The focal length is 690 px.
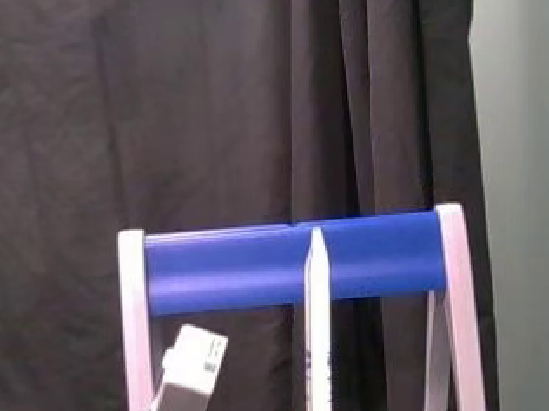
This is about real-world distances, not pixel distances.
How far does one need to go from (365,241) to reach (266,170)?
2.036 ft

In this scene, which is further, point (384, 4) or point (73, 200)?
point (73, 200)

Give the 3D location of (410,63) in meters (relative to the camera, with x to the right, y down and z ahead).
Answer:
(0.180, -0.186, 0.915)

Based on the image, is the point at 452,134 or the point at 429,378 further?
the point at 452,134

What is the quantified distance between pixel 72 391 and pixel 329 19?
2.811ft

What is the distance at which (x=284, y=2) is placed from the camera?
1168 mm

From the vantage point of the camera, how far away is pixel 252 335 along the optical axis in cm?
118.9

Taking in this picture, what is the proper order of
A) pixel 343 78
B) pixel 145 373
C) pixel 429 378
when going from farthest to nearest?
pixel 343 78 → pixel 429 378 → pixel 145 373

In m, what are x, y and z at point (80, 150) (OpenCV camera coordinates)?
(-0.364, -0.103, 1.296)

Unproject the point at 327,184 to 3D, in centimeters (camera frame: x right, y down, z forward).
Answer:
(8.5, -3.2, 110.8)

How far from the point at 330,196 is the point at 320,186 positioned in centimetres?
2.5

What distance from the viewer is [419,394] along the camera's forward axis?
3.102 feet

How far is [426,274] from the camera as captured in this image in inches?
23.17

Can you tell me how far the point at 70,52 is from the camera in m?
1.284

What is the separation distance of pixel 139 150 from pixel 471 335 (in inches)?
32.98

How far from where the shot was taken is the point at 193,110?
1.250 metres

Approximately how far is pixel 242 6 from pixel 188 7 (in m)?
0.101

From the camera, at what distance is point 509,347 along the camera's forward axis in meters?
1.362

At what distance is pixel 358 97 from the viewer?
102.0 cm

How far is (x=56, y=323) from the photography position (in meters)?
1.334

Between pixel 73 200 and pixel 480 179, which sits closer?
pixel 480 179

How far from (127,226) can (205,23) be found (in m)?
0.398

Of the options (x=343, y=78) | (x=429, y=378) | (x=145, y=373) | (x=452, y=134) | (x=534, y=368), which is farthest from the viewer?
(x=534, y=368)
